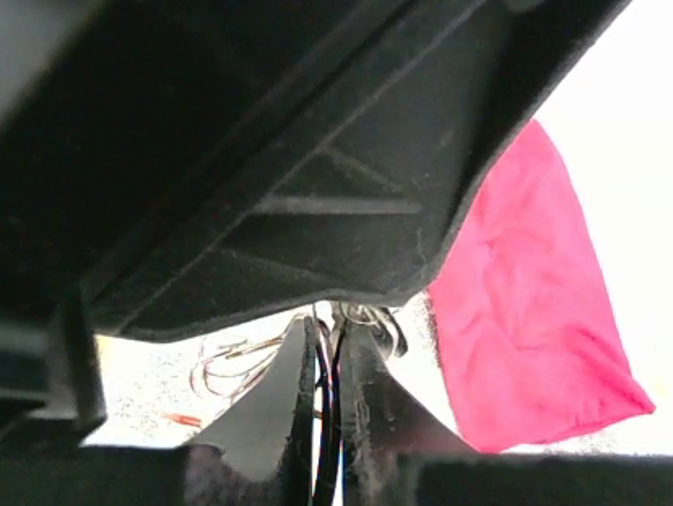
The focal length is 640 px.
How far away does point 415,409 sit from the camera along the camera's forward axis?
0.302 ft

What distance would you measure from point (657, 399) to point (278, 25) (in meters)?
0.698

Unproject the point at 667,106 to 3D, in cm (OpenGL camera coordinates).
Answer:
(32.3, 14.3, -61.6)

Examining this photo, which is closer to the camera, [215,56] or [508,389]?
[215,56]

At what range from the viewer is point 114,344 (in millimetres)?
407

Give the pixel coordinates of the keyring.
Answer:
(361, 319)

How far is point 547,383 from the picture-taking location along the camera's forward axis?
0.546 m

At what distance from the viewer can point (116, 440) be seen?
0.392 metres

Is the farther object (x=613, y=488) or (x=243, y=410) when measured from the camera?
(x=243, y=410)

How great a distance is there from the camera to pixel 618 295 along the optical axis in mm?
650

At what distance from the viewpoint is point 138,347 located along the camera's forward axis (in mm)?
414

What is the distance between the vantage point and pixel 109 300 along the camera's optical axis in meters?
0.060

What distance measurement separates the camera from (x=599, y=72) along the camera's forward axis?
65.4 centimetres

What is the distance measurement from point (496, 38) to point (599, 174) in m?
0.679

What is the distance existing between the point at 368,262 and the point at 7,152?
0.073 metres

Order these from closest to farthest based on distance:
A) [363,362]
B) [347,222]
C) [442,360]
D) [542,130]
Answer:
[347,222] < [363,362] < [442,360] < [542,130]

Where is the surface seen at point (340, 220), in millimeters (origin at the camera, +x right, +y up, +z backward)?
(1, 5, -90)

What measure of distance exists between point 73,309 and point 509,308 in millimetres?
529
